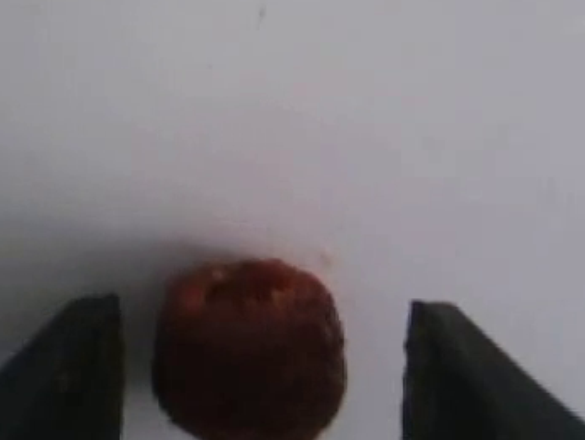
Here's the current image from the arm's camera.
> Work out how far the surface at [189, 130] is from the surface at [162, 2]. In mm, please. Number only.
19
> What is the distance between the camera and the surface at [584, 326] in mm? Number only.
153
> how far is it the surface at [584, 326] to the surface at [307, 376]
In mm, please. Number only.
62
> Which is the more distant of the surface at [162, 2] and the surface at [580, 307]?
surface at [580, 307]
> How far from the surface at [2, 305] is the surface at [95, 240] in mm? Number only.
16
> Does the surface at [307, 376] lie beyond 270 mm of the camera? Yes or no?
no
